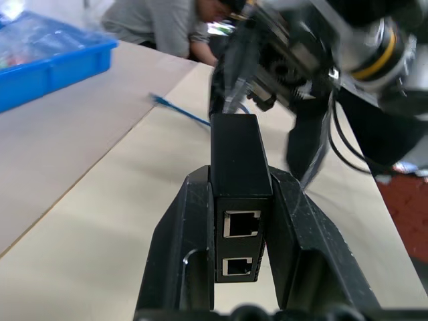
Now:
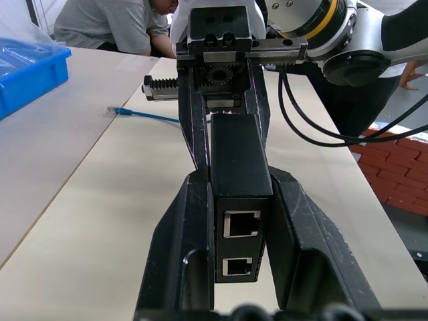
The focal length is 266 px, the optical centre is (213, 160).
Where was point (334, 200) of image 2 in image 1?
[355, 231]
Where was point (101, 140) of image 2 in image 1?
[134, 130]
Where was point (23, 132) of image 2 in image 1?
[62, 110]
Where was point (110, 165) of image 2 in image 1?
[138, 155]
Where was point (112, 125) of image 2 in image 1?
[145, 118]
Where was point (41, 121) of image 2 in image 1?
[79, 102]
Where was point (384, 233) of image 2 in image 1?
[404, 273]
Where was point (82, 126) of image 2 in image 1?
[117, 113]
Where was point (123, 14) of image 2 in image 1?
[168, 17]
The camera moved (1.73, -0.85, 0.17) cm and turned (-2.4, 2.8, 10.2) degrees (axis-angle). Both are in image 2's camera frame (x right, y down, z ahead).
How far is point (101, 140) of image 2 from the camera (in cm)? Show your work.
Same point in image 1: (134, 130)
Lens distortion: small
Corrected for the turn = (134, 130) rotated by (2.4, -2.8, -10.2) degrees = (114, 134)
Disparity in x = 114 - 101 = 13 px
Pixels from centre = 114 - 213 = -99 px
Depth = (focal length * move right - pixels from centre * move ahead) / disparity = (266 * 1.73 - (-99) * 0.17) / 13 = (460.18 - (-16.83)) / 13 = 477.01 / 13 = 36.7 cm
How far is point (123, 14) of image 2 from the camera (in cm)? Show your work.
Same point in image 1: (168, 17)
Lens distortion: small
Corrected for the turn = (168, 17) rotated by (2.4, -2.8, -10.2) degrees = (127, 12)
Disparity in x = 127 - 123 = 4 px, too small to triangulate
Estimated depth: about 104.0 cm
